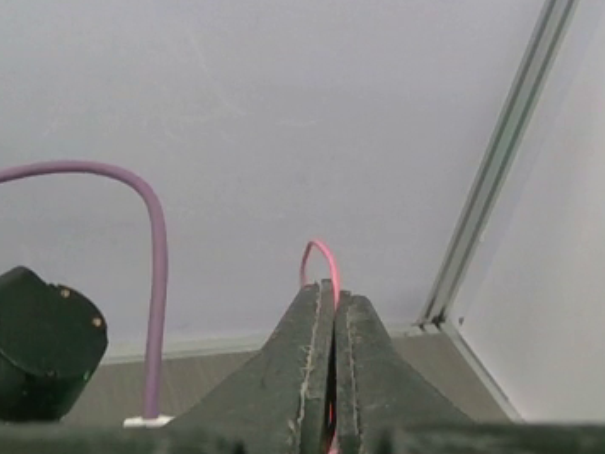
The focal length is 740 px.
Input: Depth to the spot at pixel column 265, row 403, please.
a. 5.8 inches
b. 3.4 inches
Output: b. 3.4 inches
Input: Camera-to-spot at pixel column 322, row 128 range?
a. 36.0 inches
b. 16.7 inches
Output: a. 36.0 inches
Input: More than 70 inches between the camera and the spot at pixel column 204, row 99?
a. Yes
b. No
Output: b. No
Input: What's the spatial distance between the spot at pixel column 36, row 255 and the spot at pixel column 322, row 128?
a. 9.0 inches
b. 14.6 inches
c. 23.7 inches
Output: b. 14.6 inches
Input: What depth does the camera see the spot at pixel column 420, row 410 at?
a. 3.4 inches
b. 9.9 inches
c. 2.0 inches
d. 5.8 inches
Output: a. 3.4 inches
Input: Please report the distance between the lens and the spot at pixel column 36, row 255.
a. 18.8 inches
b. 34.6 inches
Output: b. 34.6 inches
